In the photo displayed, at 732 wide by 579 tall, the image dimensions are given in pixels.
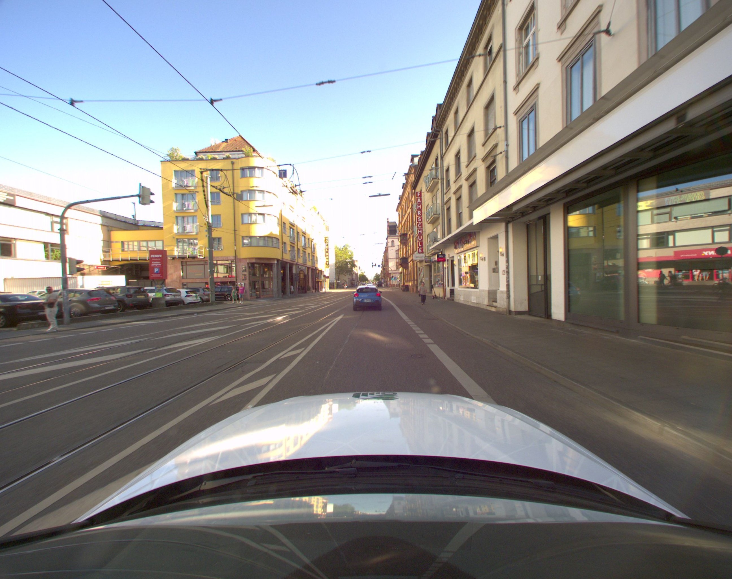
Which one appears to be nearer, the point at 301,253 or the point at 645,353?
the point at 645,353

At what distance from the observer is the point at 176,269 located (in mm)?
33170

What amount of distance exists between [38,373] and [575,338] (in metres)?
11.0

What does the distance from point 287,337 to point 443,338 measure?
4569mm

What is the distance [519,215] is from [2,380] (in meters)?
13.6

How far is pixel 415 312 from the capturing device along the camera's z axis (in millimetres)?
14650

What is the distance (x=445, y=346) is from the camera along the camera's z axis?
685cm

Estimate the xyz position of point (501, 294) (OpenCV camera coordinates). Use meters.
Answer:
(5.55, 0.27, 11.66)

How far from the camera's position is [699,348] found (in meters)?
4.59

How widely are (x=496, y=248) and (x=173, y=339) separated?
1331 cm

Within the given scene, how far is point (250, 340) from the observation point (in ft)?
25.4

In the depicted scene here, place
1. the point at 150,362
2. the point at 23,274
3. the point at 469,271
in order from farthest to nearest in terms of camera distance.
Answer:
the point at 23,274 → the point at 469,271 → the point at 150,362

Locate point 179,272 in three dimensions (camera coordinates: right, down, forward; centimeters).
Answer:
(-2320, -181, 3320)

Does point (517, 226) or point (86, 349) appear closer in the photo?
point (86, 349)

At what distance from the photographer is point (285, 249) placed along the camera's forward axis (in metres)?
38.9

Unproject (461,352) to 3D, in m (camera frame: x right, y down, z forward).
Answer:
(2.02, 1.44, 6.14)

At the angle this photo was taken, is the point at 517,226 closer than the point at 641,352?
No

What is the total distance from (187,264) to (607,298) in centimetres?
4155

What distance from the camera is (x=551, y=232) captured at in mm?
8316

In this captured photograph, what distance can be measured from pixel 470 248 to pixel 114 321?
18.6 metres

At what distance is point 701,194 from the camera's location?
26.3 feet

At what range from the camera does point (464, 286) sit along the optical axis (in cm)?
1779

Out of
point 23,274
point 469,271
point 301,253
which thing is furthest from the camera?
point 301,253
